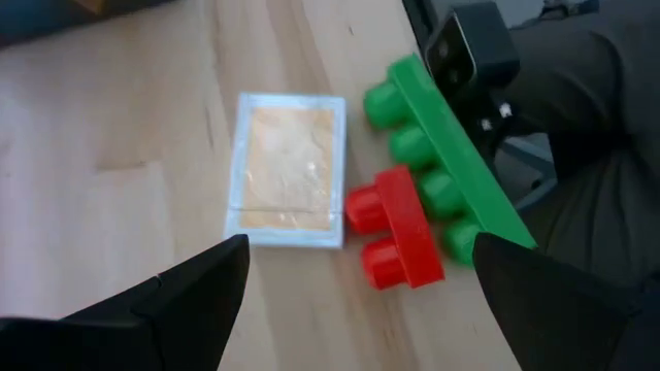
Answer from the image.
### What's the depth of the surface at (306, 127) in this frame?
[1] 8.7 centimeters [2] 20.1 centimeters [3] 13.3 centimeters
[2]

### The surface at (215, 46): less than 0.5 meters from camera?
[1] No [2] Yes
[2]

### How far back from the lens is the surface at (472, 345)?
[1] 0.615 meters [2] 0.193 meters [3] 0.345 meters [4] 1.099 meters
[2]

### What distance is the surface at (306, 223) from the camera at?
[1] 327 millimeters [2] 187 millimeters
[2]

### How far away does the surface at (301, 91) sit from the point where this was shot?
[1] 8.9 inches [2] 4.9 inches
[1]

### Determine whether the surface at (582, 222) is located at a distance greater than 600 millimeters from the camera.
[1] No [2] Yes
[1]

